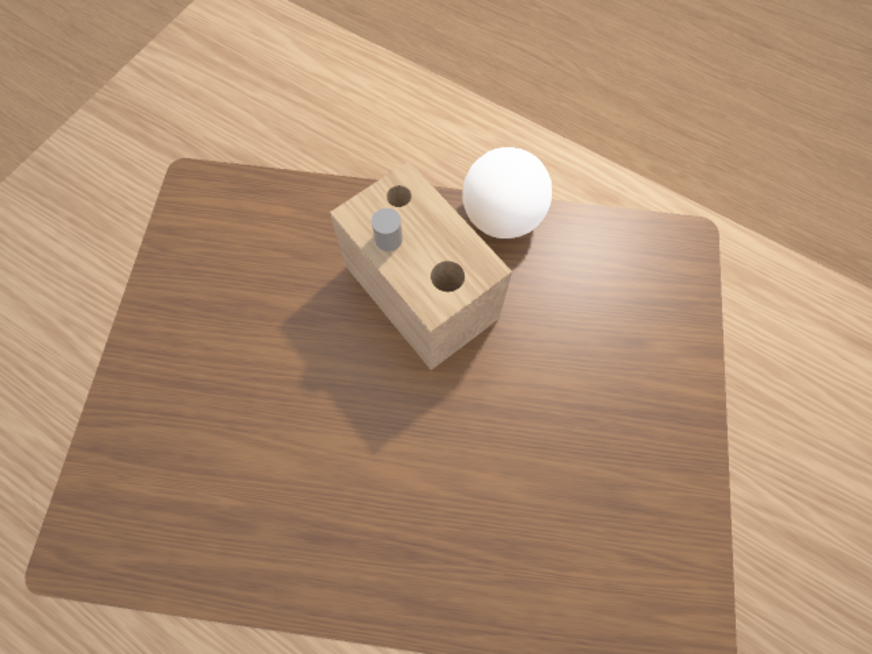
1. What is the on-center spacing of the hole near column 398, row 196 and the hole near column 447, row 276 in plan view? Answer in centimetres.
7 cm
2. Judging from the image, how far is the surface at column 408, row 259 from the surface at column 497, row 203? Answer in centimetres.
9 cm
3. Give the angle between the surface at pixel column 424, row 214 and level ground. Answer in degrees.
0°
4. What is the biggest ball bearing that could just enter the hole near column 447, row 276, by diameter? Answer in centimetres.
2 cm
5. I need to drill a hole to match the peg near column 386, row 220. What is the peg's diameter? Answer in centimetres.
2 cm
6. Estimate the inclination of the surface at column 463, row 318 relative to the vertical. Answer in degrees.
0°
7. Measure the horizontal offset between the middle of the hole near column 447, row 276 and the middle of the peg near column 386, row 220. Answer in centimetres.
5 cm
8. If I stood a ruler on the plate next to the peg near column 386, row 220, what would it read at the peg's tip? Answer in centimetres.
2 cm
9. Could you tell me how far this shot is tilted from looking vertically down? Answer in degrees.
21°
